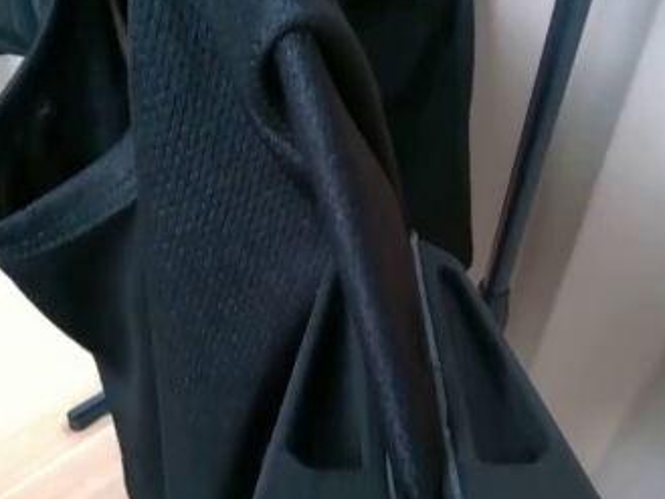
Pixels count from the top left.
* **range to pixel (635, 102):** 59 cm
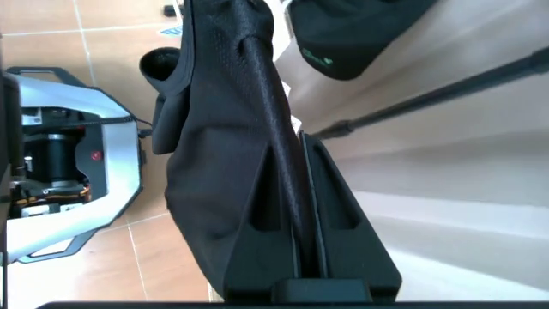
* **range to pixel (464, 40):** 52 cm
